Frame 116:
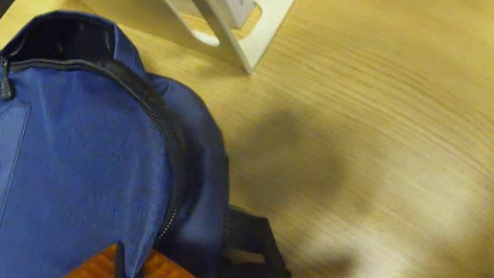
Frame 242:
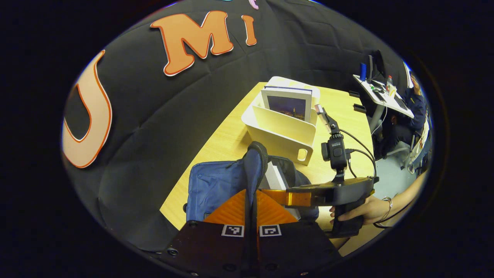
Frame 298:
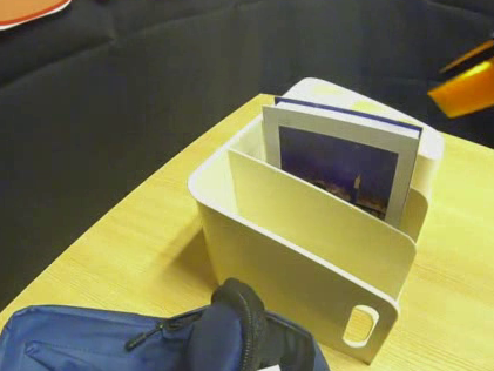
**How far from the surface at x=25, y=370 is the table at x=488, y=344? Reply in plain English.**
56.4 cm or so.

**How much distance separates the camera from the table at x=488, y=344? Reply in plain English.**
It's about 38.8 cm away.

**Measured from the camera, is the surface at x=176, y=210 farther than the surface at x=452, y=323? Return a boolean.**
True

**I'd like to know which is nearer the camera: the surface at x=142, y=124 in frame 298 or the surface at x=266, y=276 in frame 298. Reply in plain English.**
The surface at x=266, y=276 in frame 298 is nearer.

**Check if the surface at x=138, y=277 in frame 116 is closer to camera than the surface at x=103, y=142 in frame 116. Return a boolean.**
True

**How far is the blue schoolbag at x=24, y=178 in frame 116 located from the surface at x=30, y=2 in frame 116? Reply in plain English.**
39.2 cm or so.

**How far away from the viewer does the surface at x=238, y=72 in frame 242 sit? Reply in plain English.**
Around 60.0 cm.

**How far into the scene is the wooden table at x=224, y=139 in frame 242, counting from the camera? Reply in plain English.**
The camera is 59.9 cm from the wooden table at x=224, y=139 in frame 242.

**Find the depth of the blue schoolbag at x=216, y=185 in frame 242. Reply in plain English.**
The depth is 35.5 cm.

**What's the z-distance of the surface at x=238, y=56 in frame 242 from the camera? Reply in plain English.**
The depth is 52.0 cm.

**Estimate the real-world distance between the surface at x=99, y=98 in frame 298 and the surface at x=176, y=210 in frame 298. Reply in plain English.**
Somewhere around 25.1 cm.

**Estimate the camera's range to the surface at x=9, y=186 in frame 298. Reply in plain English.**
Estimated at 40.4 cm.

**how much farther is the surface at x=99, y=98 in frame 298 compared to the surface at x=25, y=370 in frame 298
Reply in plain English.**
Looks like 21.6 cm.

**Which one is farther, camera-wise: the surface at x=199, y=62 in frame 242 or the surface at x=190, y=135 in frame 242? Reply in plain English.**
The surface at x=190, y=135 in frame 242 lies farther out.

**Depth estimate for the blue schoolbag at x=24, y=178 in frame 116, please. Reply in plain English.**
Looks like 17.7 cm.

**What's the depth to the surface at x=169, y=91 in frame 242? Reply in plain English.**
31.8 cm, roughly.

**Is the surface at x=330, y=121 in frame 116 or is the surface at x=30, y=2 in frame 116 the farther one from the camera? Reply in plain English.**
the surface at x=30, y=2 in frame 116

